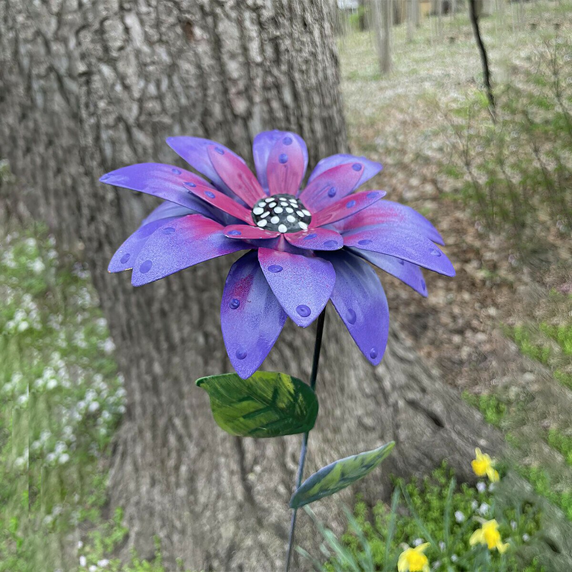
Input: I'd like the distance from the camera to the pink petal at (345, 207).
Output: Depth: 51.1 centimetres.
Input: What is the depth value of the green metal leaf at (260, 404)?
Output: Looks like 51.8 centimetres.
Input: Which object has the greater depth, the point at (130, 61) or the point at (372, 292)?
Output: The point at (130, 61), it's more distant.
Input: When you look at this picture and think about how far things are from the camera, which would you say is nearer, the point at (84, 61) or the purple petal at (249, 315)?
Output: Should be the purple petal at (249, 315).
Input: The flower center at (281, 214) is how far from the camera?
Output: Close to 50.1 centimetres.
